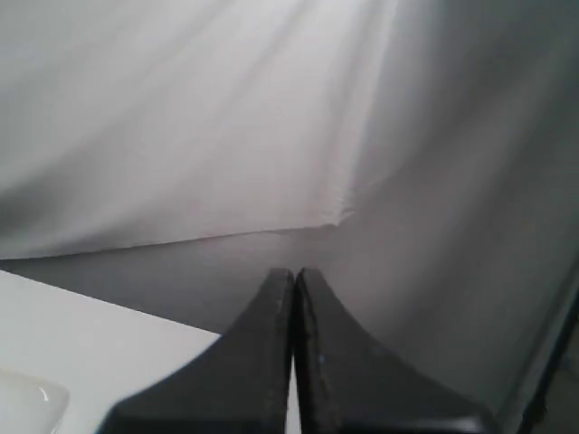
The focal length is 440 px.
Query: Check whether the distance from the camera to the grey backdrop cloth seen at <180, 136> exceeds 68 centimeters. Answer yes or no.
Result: Yes.
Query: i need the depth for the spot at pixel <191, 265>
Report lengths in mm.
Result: 1022 millimeters.
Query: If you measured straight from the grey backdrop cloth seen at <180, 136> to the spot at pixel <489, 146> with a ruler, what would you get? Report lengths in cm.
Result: 63.8 centimeters.
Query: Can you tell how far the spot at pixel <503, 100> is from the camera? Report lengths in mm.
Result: 890 millimeters.
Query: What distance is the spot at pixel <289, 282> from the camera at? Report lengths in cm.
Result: 10.5 centimeters.
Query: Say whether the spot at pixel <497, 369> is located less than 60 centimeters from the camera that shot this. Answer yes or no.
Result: No.
